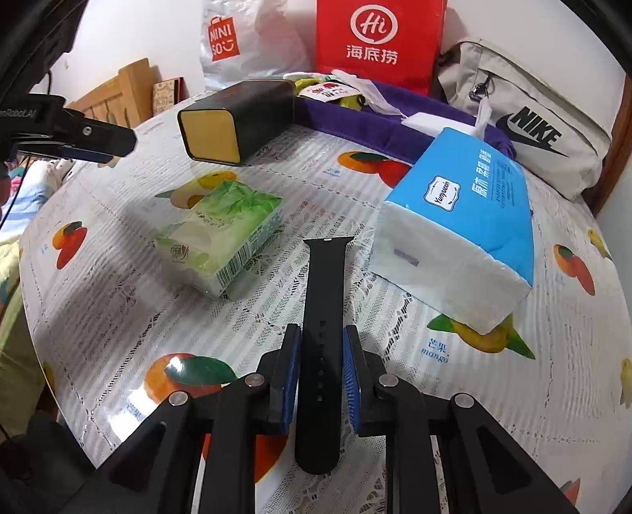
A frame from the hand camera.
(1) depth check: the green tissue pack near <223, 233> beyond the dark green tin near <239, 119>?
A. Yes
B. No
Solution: B. No
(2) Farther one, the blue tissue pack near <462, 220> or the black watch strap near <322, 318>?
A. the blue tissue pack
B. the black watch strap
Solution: B. the black watch strap
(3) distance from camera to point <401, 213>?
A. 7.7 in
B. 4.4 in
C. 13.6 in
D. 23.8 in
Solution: B. 4.4 in
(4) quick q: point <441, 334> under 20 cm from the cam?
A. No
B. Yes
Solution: B. Yes
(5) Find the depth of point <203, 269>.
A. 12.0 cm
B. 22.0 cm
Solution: A. 12.0 cm
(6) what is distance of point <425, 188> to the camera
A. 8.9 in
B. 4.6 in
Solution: B. 4.6 in
